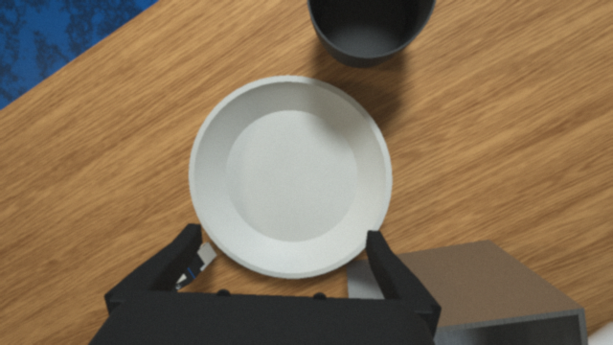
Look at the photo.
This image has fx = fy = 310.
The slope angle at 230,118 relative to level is 39°.
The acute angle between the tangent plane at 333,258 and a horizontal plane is 41°.
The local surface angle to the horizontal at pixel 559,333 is 90°.
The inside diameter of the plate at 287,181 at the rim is 16.8 centimetres.
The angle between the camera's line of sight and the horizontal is 81°.
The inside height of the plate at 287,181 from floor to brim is 1.8 centimetres.
